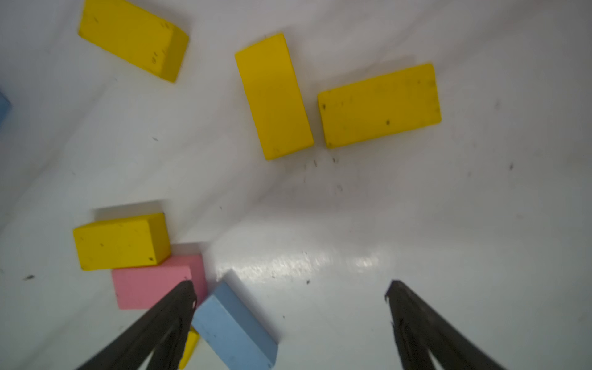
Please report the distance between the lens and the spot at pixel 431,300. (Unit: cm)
13.7 centimeters

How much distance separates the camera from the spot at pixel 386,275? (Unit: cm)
13.9 centimeters

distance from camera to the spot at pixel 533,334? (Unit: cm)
13.2 centimeters

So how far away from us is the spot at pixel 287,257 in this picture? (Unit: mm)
146 millimeters

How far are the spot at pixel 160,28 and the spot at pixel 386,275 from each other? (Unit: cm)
20.4 centimeters

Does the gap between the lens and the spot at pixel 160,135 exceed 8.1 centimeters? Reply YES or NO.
YES

